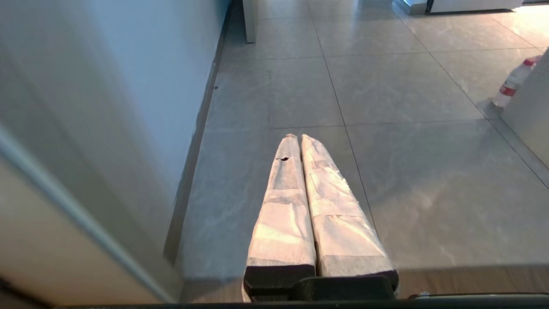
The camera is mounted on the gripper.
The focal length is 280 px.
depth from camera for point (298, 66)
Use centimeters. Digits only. 151.1
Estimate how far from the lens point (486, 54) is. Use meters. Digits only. 1.538
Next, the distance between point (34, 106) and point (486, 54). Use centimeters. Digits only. 198.7
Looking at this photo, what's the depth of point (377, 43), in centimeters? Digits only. 167.9
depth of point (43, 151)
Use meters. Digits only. 0.323
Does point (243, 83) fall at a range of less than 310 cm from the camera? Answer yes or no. yes
